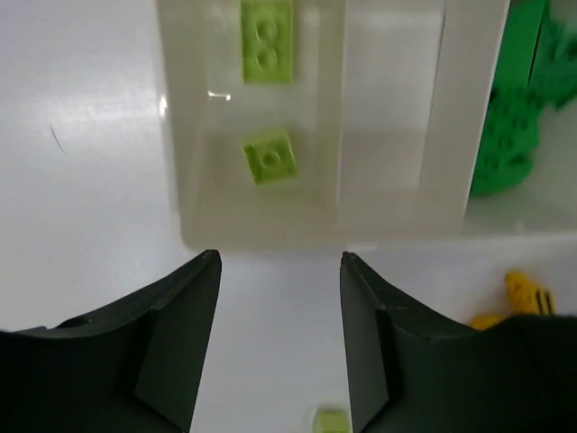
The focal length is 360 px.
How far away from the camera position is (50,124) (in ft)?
0.764

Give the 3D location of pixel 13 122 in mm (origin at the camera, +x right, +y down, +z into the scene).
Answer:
(-180, -64, 230)

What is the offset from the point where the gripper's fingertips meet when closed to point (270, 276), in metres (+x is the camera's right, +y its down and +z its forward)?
(-0.009, 0.031, 0.151)

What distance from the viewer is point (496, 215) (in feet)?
0.768

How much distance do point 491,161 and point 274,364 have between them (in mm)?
254

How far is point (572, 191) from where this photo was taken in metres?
0.235

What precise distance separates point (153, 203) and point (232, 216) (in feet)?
0.241

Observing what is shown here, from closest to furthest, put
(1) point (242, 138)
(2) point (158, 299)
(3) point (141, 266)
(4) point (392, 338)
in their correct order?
(4) point (392, 338), (2) point (158, 299), (1) point (242, 138), (3) point (141, 266)

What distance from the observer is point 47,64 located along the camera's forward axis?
0.722 ft

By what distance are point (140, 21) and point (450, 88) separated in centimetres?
20.6

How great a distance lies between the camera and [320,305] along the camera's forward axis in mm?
318

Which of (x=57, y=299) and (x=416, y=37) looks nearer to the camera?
(x=416, y=37)

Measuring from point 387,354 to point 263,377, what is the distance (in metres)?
0.307

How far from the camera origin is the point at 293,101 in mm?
247

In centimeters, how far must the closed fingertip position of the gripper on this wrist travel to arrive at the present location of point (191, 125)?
10.6

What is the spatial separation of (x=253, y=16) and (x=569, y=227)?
0.767ft

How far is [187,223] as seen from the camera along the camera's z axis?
0.597ft

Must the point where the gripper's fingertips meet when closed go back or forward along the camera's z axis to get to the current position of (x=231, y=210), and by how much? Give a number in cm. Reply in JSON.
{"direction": "forward", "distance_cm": 8.7}

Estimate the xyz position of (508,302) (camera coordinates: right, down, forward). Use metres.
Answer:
(0.219, 0.082, 0.348)

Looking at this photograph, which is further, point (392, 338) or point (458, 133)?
point (458, 133)

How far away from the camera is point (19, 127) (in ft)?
0.758

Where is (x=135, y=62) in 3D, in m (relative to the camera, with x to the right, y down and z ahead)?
(-0.098, -0.101, 0.226)

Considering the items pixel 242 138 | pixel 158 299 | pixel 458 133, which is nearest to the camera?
pixel 158 299

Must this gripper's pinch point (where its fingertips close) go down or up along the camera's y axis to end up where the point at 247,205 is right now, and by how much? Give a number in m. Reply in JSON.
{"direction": "up", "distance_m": 0.027}

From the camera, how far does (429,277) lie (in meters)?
0.323

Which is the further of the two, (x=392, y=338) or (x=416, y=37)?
(x=416, y=37)

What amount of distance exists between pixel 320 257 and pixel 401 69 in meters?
0.157
